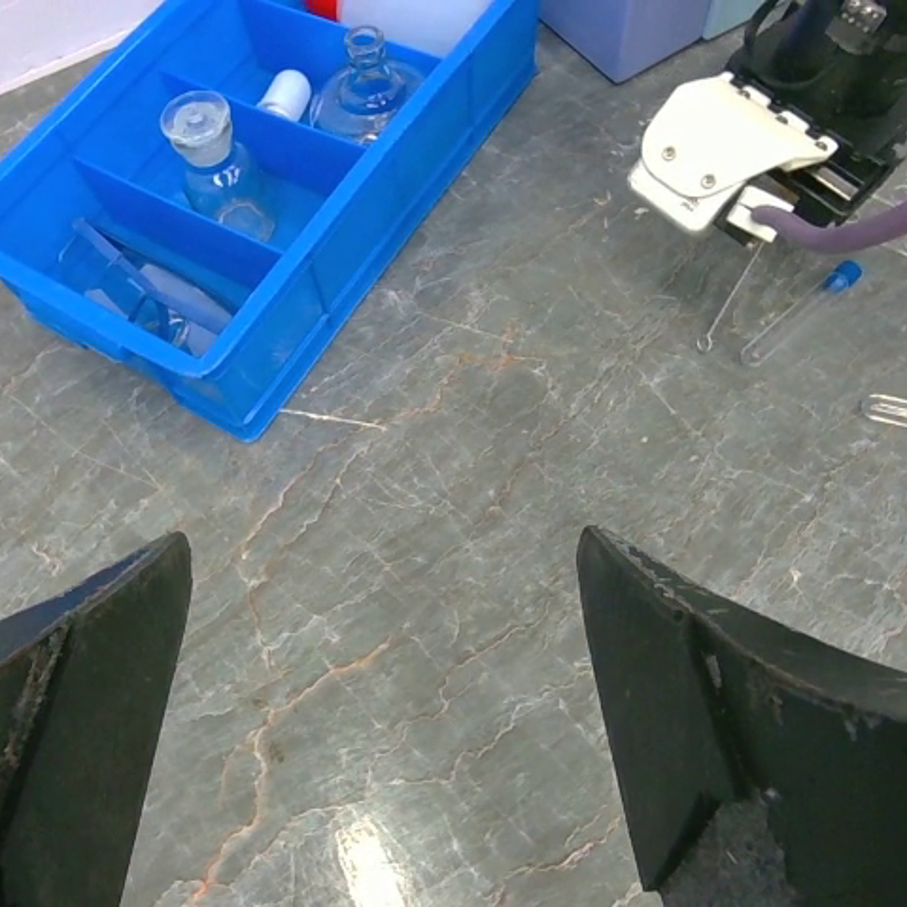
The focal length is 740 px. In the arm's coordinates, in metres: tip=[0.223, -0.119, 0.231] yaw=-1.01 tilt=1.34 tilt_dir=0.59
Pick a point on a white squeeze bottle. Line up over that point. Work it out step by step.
White squeeze bottle: at (429, 27)
Where the gripper would land: (450, 705)
Offset right in the image ≈ 0.005 m (as if seen from straight overhead; perspective puts the point's pixel left of the landing spot)
Offset up in the image ≈ 0.403 m
Image right, in the arm's axes = (cos(yaw), sin(yaw)) = (cos(-1.01), sin(-1.01)) = (0.532, -0.847)
Image up, in the arm's axes = (-sin(yaw), cos(yaw)) = (0.847, 0.532)
Move = offset right × image right + offset up × image up = 0.005 × (0.532, -0.847) + 0.403 × (0.847, 0.532) = (0.344, 0.210) m
Target = tip + move = (0.223, -0.119) + (0.344, 0.210) = (0.567, 0.091) m
Distance to move = √(0.344² + 0.210²) = 0.403 m
Already lined up (within 0.02 m)? 0.403 ≥ 0.02, so no
